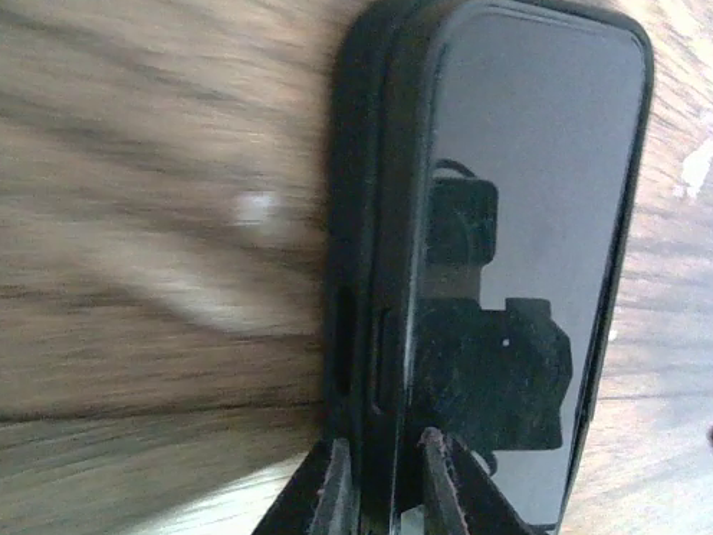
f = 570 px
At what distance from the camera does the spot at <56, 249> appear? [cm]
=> 6.6
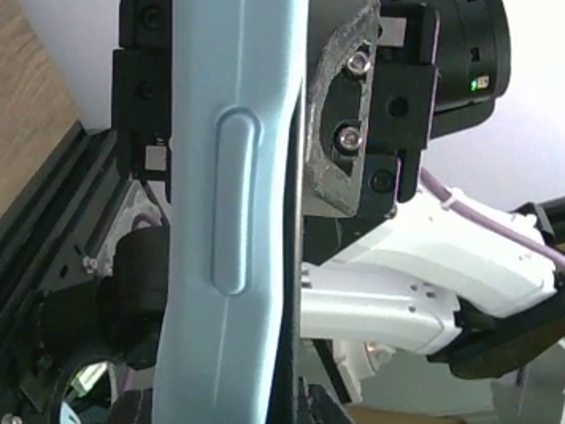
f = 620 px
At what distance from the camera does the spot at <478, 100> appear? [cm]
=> 28.2
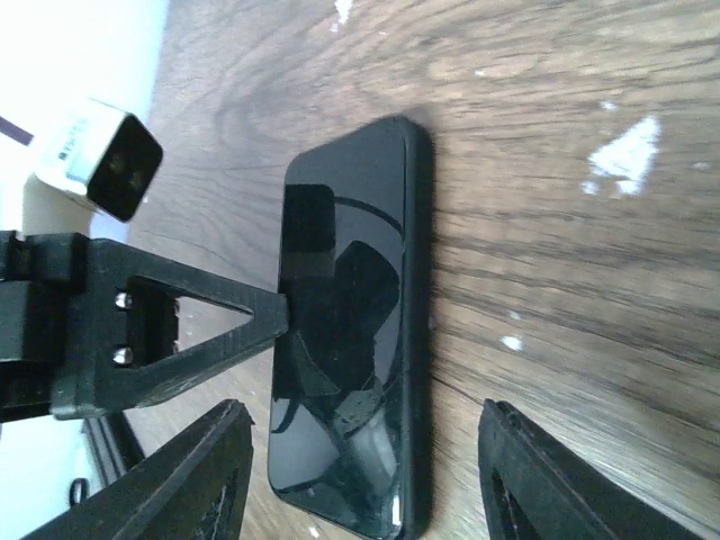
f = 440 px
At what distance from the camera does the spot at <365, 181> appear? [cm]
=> 16.5
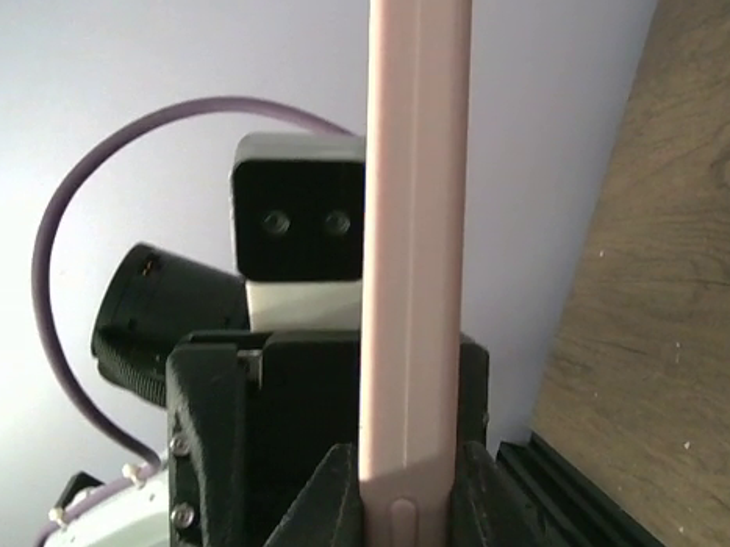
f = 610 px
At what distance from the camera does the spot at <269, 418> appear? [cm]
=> 17.2
